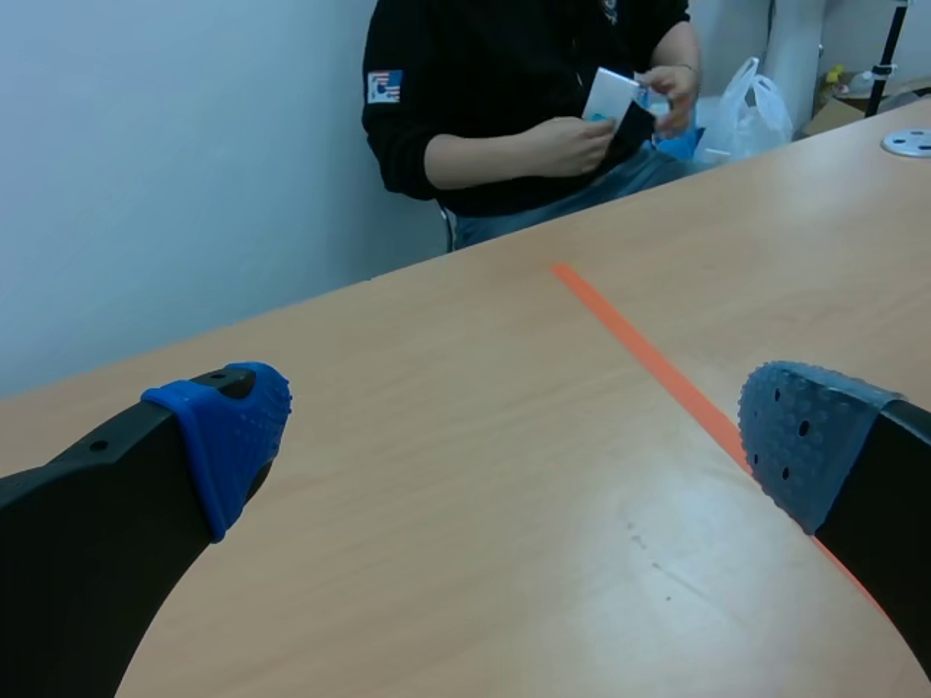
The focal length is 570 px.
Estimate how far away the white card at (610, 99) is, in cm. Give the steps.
Physical size ~ 6.0 cm
Edges: (590, 92), (628, 107)
Apparent size = sqrt((628 - 590)**2 + (107 - 92)**2) = 41 px
Distance from the camera = focal length * physical size / apparent size = 570 * 6.0 / 41 = 83.4 cm
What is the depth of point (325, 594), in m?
0.352
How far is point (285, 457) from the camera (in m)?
0.444
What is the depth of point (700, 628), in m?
0.300
